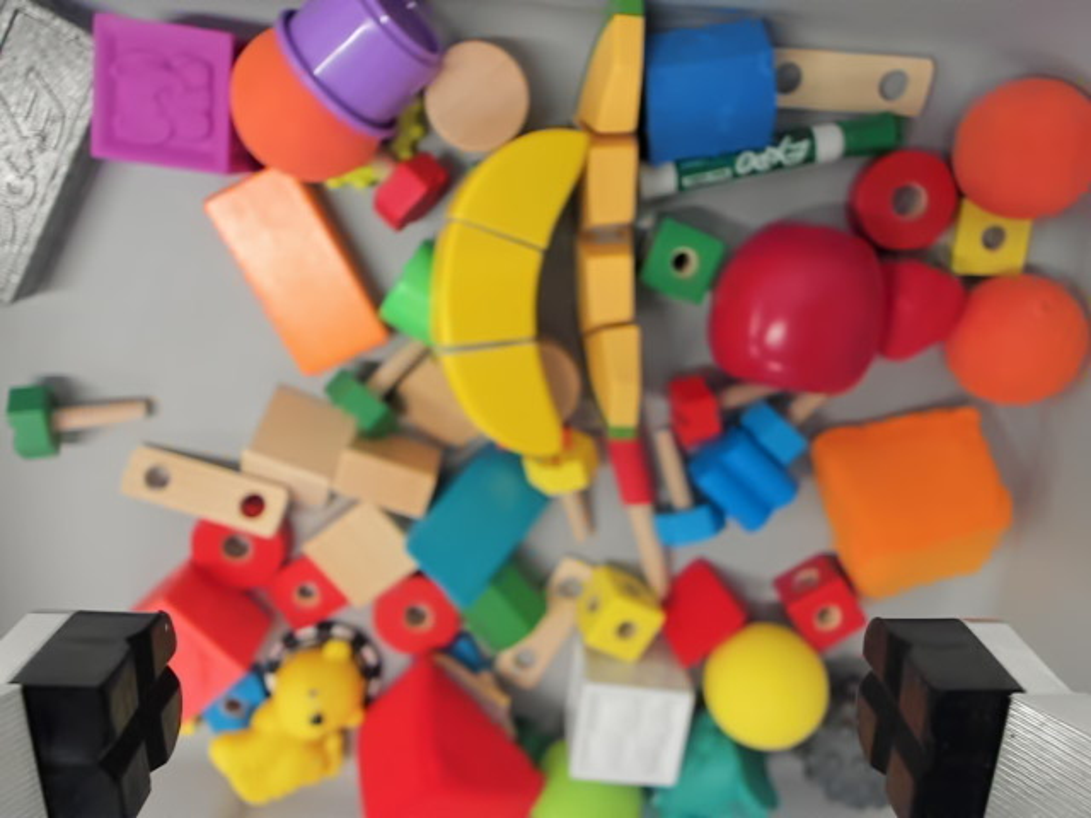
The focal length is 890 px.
Query: What's the grasp width for the yellow ball at (766, 685), in mm? Just the number.
Result: 59
Query: What gripper opening do I need for the orange cube at (909, 498), in mm? Just the number.
Result: 79
Query: Distance from the yellow ball at (766, 685) to the silver textured block at (38, 144), in mm? Just the number.
Result: 401
Query: depth of the red block at (208, 627)
Use mm. Just the number.
Result: 419
Query: Figure out whether the yellow wooden banana at (495, 290) or the bin at (101, 341) is nearer the camera.
Result: yellow wooden banana
